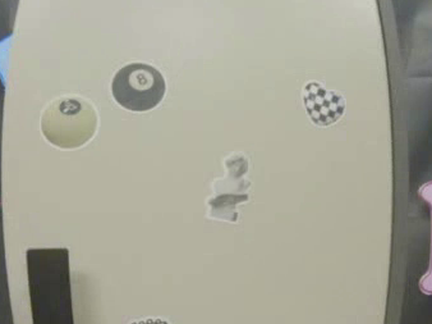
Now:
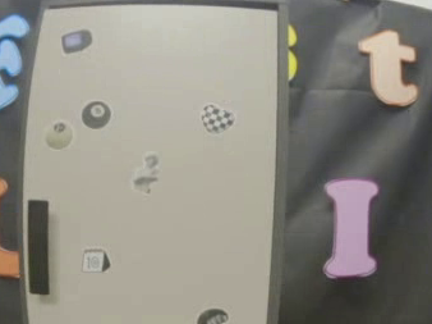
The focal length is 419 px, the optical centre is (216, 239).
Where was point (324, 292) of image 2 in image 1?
[419, 310]
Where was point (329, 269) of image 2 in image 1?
[425, 284]
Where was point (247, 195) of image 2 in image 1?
[361, 211]
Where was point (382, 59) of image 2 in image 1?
out of view
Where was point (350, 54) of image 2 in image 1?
out of view
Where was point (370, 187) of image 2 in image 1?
out of view
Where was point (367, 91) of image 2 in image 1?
out of view
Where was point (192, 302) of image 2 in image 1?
out of view
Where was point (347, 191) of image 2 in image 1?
out of view
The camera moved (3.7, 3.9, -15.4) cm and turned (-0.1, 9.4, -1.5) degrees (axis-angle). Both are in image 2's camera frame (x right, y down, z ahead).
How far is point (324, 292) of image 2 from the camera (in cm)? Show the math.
Same point in image 1: (419, 310)
Lens distortion: too large to triangulate
Depth ~ 122.6 cm
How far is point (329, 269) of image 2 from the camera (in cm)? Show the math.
Same point in image 1: (425, 284)
Lens distortion: too large to triangulate
Depth ~ 121.1 cm
